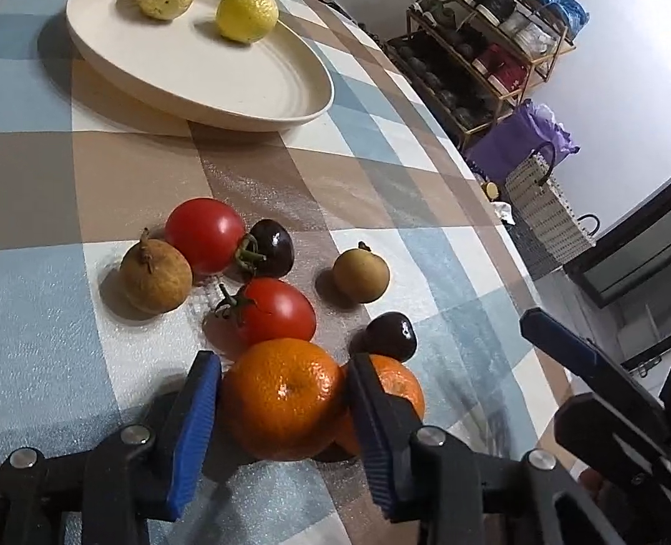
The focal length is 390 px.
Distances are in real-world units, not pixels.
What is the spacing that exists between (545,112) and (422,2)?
0.763m

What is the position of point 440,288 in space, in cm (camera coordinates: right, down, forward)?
(7.4, 1.1, 26.1)

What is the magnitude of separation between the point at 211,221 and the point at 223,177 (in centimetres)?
6.2

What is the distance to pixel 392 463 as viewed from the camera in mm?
75

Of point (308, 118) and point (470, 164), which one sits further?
point (470, 164)

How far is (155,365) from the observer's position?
4.74 inches

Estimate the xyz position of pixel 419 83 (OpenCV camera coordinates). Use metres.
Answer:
(0.403, -0.842, 1.558)

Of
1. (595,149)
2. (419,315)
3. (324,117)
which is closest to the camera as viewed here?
(419,315)

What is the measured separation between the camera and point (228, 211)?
0.141 m

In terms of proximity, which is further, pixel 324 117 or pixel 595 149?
pixel 595 149

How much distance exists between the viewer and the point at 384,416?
0.297ft

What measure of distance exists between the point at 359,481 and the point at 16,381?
0.137 meters

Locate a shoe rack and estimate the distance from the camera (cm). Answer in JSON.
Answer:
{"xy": [499, 34], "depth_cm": 126.2}

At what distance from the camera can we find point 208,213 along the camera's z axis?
0.135 meters

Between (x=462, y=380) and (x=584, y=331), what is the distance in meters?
2.256

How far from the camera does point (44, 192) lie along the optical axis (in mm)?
120

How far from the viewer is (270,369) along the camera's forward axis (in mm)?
112

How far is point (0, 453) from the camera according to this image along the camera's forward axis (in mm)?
71
